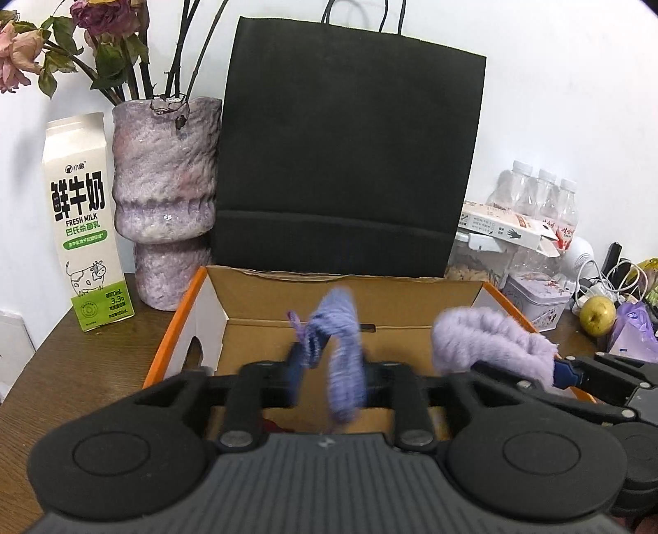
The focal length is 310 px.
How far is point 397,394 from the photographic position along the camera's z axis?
3.21 inches

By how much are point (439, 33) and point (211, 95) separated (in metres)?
0.321

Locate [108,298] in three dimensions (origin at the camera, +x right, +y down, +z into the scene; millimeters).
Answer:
(-245, 28, 279)

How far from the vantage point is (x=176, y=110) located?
223 mm

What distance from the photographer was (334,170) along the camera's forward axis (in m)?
0.281

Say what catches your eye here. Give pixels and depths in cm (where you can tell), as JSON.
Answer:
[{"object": "open cardboard box", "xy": [411, 284], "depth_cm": 32.8}, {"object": "black paper bag", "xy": [346, 164], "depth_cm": 27.9}, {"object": "milk carton", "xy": [86, 222], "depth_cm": 23.4}, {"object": "purple knitted cloth", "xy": [341, 353]}]

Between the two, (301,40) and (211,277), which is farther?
(211,277)

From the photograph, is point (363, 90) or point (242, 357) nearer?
point (363, 90)

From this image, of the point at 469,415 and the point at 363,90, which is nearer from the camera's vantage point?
the point at 469,415

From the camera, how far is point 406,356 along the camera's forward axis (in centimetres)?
31.6

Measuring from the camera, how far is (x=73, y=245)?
0.757 feet

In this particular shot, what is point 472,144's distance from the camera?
0.264 metres

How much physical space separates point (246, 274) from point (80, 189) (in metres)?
0.197

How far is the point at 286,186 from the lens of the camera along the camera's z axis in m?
0.284

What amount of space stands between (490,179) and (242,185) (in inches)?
14.30

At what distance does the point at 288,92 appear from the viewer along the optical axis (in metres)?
0.245

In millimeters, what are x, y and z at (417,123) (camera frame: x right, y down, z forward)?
(87, -145, 261)

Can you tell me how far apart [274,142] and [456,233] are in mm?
218
